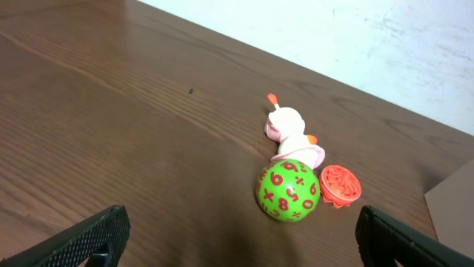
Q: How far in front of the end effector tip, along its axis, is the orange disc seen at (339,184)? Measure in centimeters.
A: 16.7 cm
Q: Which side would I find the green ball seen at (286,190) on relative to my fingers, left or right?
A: right
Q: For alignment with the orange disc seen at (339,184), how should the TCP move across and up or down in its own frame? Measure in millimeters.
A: 124 mm right, 113 mm down
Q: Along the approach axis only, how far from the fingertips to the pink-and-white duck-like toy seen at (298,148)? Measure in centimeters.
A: 18.5 cm
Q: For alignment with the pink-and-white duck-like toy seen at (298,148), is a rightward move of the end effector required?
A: yes
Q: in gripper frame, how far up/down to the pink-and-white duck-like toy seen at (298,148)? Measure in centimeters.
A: 7.3 cm down
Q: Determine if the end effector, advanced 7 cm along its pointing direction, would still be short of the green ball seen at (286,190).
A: yes
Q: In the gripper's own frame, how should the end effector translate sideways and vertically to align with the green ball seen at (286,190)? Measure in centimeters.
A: 4.6 cm right, 7.5 cm down
